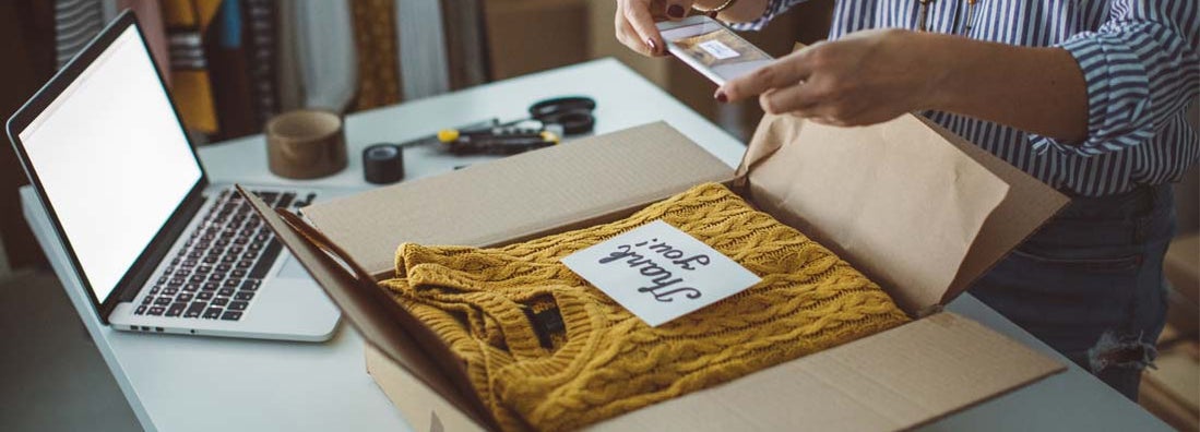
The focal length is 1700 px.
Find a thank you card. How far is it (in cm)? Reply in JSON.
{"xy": [658, 273], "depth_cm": 132.1}
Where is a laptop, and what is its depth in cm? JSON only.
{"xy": [156, 207], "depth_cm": 155.3}
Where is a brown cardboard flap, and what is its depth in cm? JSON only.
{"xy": [517, 194], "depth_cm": 148.7}
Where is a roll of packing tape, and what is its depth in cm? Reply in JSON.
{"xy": [305, 144], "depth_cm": 170.3}
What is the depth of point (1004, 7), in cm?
147.4
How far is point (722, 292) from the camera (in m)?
1.292
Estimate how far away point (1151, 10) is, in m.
1.342
